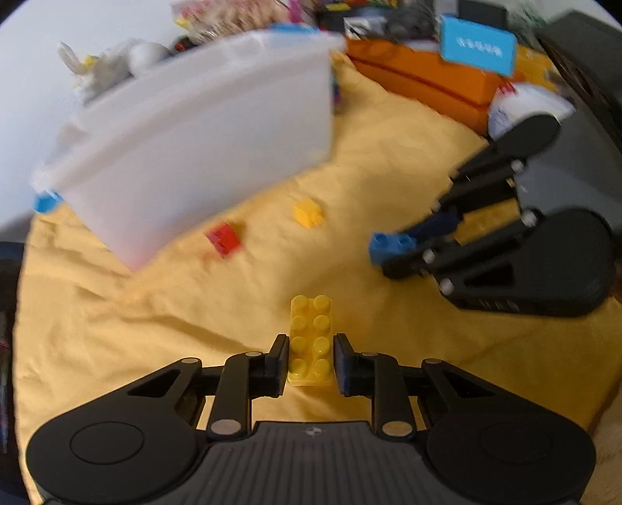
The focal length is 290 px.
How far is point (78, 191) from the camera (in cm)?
13.8
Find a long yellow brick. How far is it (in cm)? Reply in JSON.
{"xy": [311, 330], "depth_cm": 14.4}
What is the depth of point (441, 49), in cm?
24.0
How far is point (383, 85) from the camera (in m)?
0.386
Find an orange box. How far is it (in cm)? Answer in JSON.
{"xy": [428, 86], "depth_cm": 31.4}
